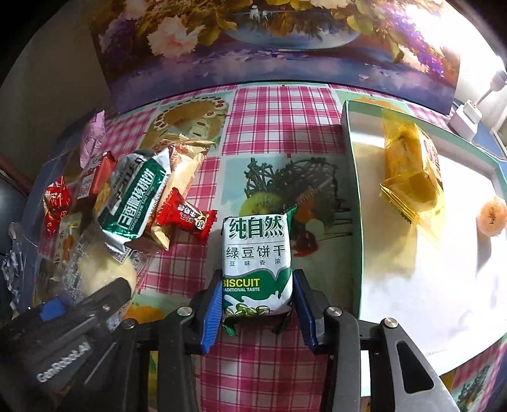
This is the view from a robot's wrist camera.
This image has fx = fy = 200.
Question: For my lab report, what is the width of the green-and-white foil biscuit pack at (257, 271), in meters?
Answer: The real width of the green-and-white foil biscuit pack at (257, 271) is roughly 0.038 m.

Question: how long the green-and-white foil biscuit pack at (257, 271) is, in meters?
Answer: In real life, the green-and-white foil biscuit pack at (257, 271) is about 0.057 m long.

Question: Tell me the distance between the green-and-white foil biscuit pack at (257, 271) and the small red candy at (176, 210). Answer in meters.
Answer: A straight line from the green-and-white foil biscuit pack at (257, 271) to the small red candy at (176, 210) would be 0.071 m long.

Question: How far does the camera sit from the green-and-white foil biscuit pack at (257, 271), in meters?
Answer: The image puts the green-and-white foil biscuit pack at (257, 271) at a depth of 0.104 m.

